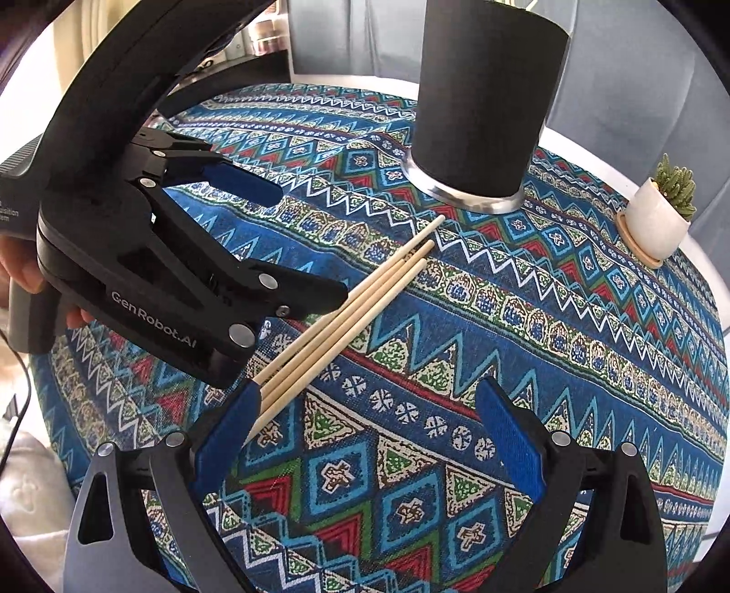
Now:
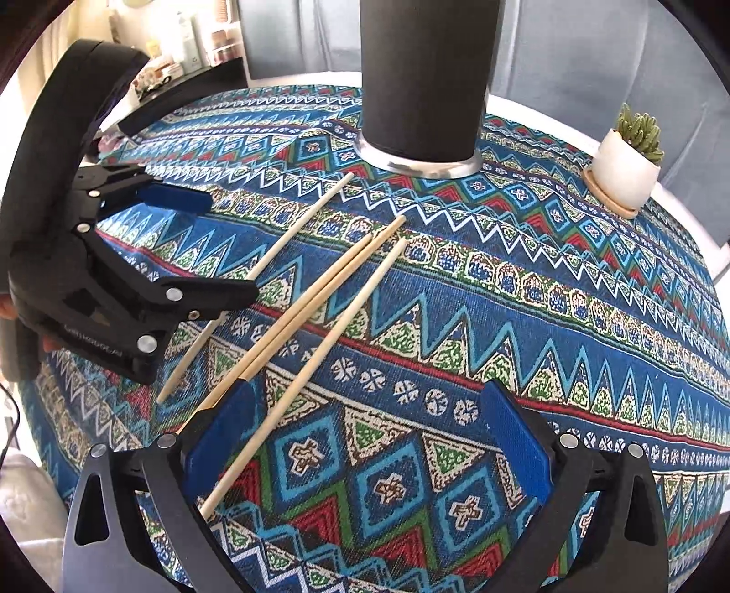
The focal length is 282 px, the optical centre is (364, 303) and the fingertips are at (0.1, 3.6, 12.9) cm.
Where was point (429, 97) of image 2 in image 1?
[484, 129]
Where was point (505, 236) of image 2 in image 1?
[540, 282]
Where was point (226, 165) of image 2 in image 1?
[270, 166]
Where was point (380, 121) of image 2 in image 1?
[432, 145]
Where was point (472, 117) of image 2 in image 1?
[524, 153]
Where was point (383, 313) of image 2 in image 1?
[423, 350]
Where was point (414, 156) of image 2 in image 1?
[461, 187]
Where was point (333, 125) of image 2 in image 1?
[381, 139]
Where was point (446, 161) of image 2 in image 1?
[491, 195]
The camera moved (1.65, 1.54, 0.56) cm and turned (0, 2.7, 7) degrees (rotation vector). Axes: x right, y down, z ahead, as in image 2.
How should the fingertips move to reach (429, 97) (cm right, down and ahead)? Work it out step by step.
In image 1: (484, 129)
Lens distortion: too large to triangulate
Depth by eye ≈ 15.0 cm
Right of the camera ≈ 4.5 cm
Down from the camera ≈ -14.1 cm
Offset = (right, down, depth) - fingertips = (4.5, -14.1, 15.0) - (0.1, 3.6, 12.9) = (4.4, -17.7, 2.1) cm
Between the fingers? no
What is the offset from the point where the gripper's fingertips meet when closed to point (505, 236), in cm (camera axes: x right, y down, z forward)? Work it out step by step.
In image 1: (540, 282)
Lens distortion: large, but it mostly cancels out here
Corrected for the turn = (540, 282) rotated by (0, -2.7, -7) degrees = (518, 263)
Disparity in y = 263 - 236 = 27 px
Pixels from centre = 263 - 303 = -40 px
Depth = (focal length × move down - pixels from centre × move ahead) / disparity = (282 × 1.54 - (-40) × 0.56) / 27 = (434.28 - (-22.4)) / 27 = 456.68 / 27 = 16.9 cm
Right of the camera ≈ 9.6 cm
Down from the camera ≈ -4.6 cm
Offset = (right, down, depth) - fingertips = (9.6, -4.6, 16.9) - (0.1, 3.6, 12.9) = (9.5, -8.2, 4.0) cm
Between the fingers? no
